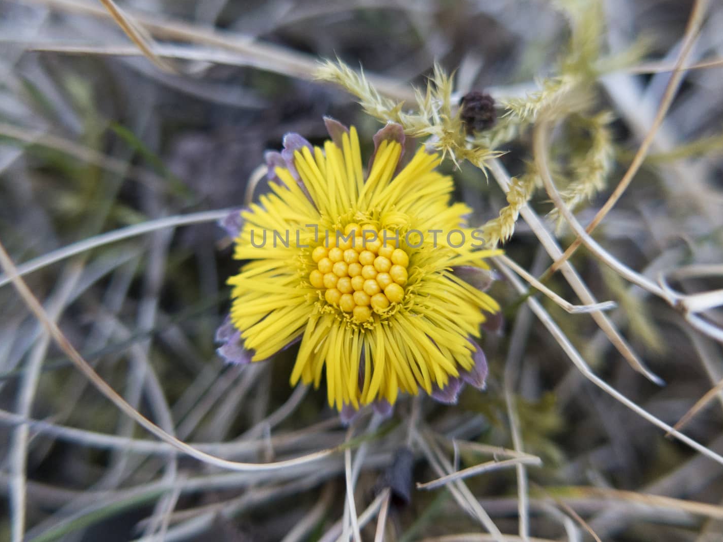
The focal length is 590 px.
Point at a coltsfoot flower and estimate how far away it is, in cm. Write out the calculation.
Pixel: (359, 274)
Edge pixels: (278, 154), (447, 401)
Size in the image = sqrt((447 - 278)**2 + (401 - 154)**2) = 299 px
True size ~ 2.4 cm
Distance from the camera = focal length * true size / size in the image = 590 * 2.4 / 299 = 4.7 cm
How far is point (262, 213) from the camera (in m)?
0.048
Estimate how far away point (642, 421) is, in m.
0.065
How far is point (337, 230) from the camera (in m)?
0.049
